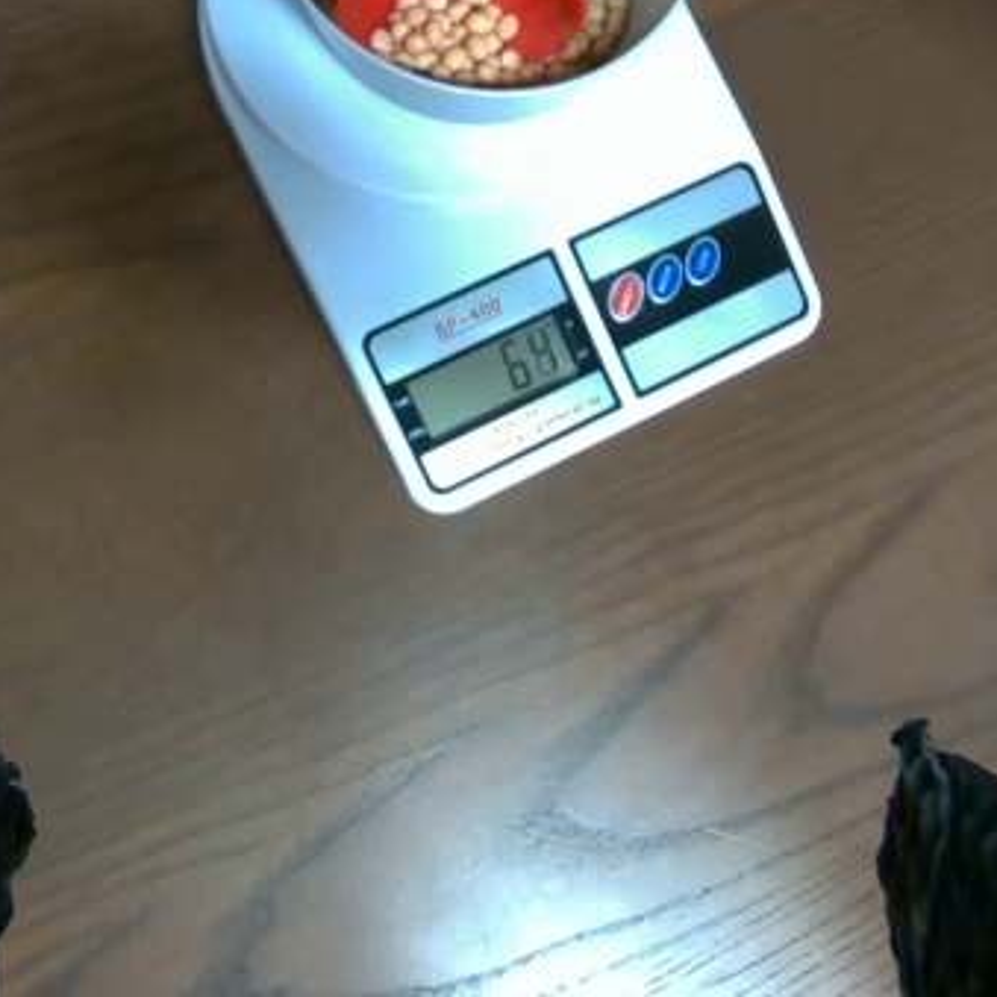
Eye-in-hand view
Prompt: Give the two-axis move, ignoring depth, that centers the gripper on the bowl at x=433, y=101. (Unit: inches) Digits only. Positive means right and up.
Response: (-0.3, 1.9)

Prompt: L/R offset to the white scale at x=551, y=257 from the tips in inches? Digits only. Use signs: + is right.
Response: 1.1

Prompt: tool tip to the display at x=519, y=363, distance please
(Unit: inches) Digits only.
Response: 8.6

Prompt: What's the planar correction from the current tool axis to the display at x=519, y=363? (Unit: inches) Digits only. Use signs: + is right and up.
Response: (0.7, -1.3)

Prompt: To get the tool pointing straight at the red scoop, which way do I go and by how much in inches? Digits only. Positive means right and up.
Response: (1.0, 2.7)

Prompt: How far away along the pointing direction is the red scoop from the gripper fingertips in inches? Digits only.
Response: 9.2

